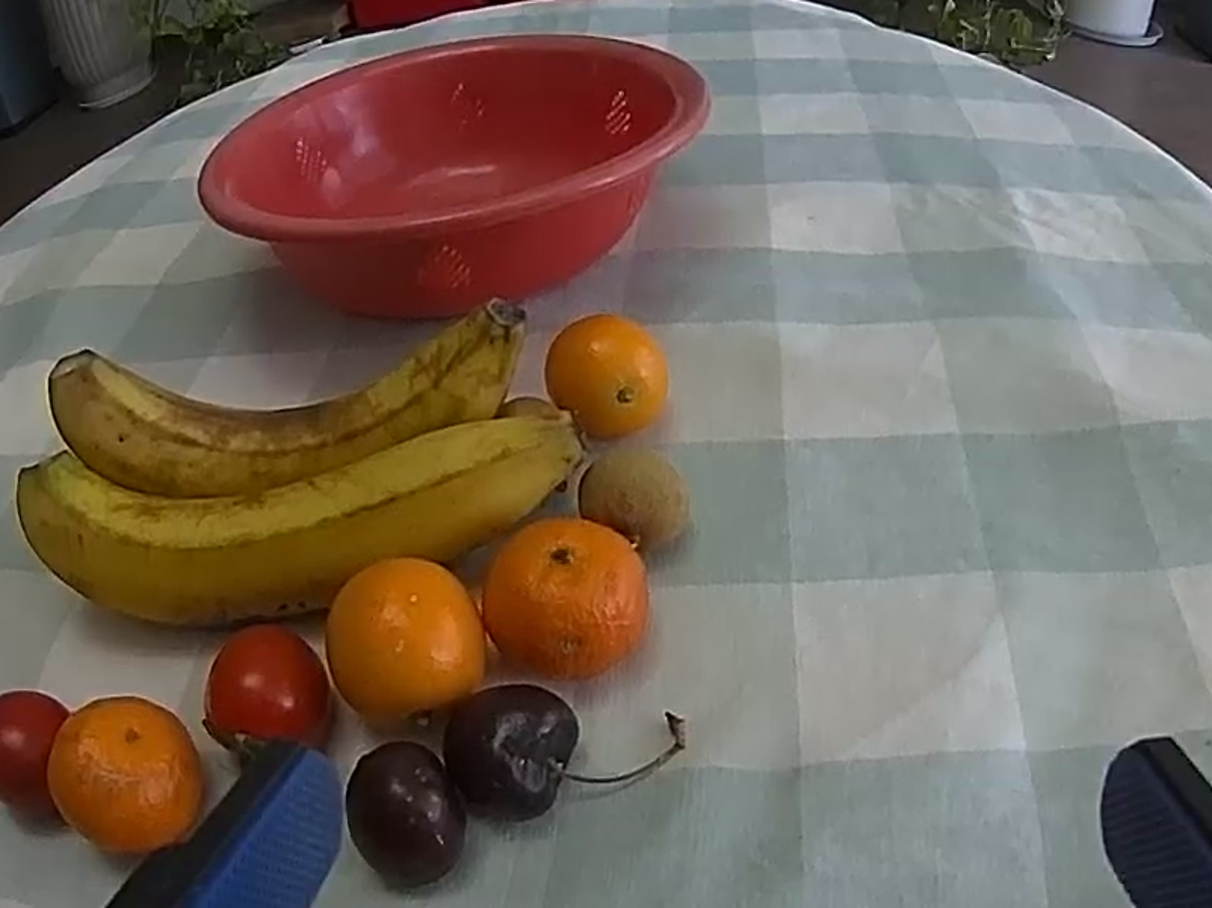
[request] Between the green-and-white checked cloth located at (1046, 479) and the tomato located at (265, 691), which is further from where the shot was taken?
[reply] the green-and-white checked cloth
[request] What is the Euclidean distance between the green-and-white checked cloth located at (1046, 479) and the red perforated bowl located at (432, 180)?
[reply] ~29.3 cm
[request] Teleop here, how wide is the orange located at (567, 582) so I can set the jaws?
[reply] ~3.8 cm
